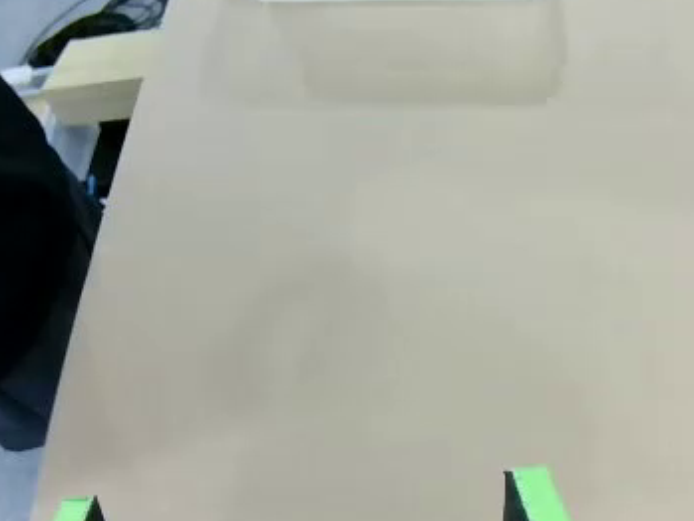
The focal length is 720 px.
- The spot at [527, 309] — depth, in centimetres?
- It's about 51.8 centimetres away.
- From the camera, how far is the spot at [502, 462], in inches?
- The spot at [502, 462] sits about 18.5 inches away.
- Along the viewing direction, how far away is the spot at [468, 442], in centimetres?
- The spot at [468, 442] sits about 48.0 centimetres away.
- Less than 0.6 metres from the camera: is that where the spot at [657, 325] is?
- Yes
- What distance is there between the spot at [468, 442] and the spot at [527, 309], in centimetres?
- Best guess: 10.8 centimetres.
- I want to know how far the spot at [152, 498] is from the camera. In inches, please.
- 19.2 inches, roughly.
